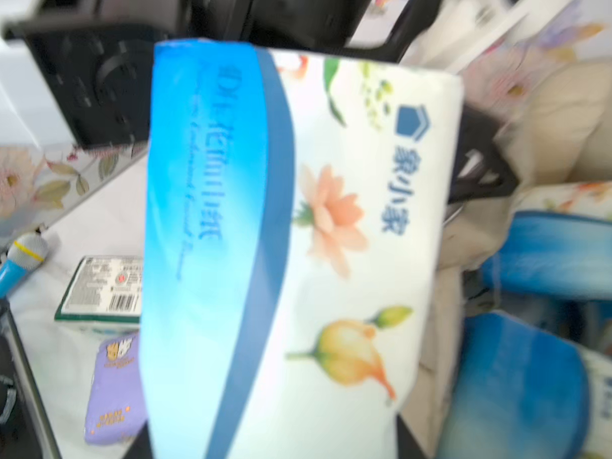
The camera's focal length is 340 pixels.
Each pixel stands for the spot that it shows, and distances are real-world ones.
how far apart the spot at (567, 122) and the spot at (138, 33) 12 inches.
How far into the scene is the spot at (591, 456), counting from the camera? 8 inches.
Which of the spot at (138, 33) and the spot at (547, 427) is at the front, depth-wise? The spot at (138, 33).
Can you tell how far the spot at (567, 122) is from the camera? 11 inches.
